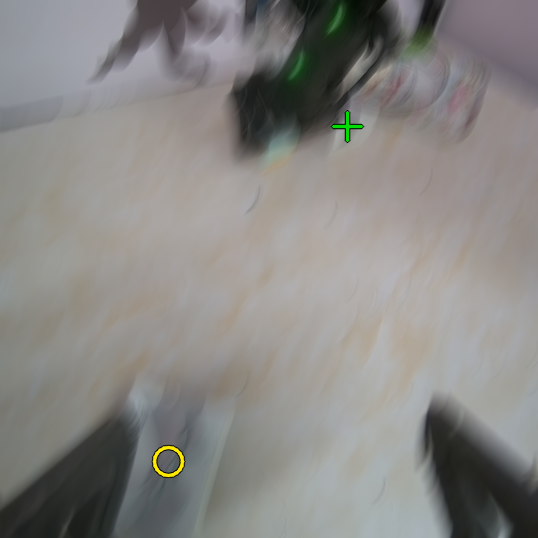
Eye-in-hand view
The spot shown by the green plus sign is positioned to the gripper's right.
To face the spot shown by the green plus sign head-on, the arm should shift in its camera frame up.
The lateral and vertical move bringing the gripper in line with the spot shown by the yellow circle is 0.07 meters to the left and 0.11 meters down.
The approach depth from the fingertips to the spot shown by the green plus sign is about 0.39 meters.
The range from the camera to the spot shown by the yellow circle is 0.19 meters.
